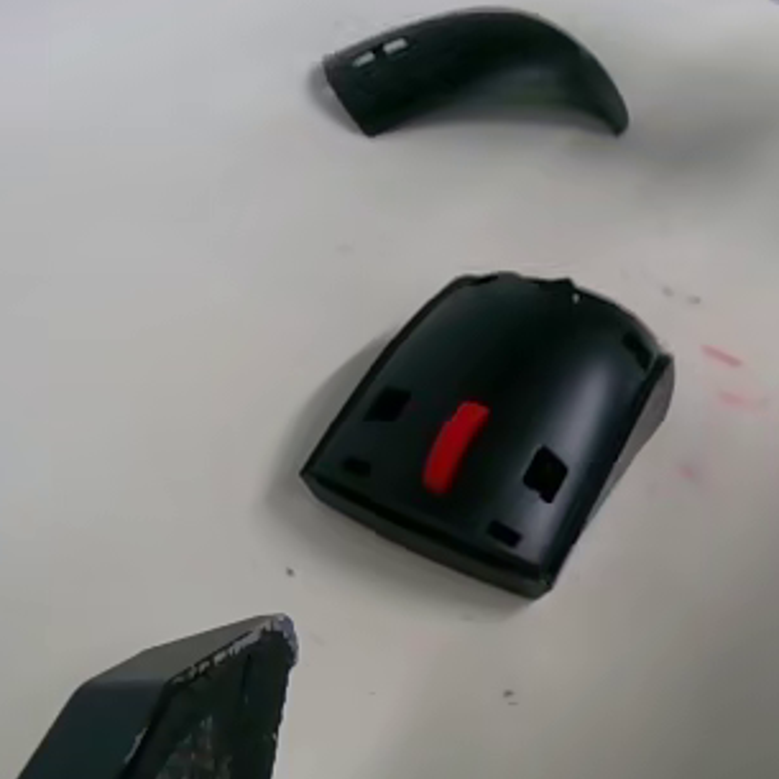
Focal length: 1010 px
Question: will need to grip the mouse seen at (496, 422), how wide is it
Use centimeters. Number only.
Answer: 5.8

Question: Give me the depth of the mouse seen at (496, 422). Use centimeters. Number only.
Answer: 20.2

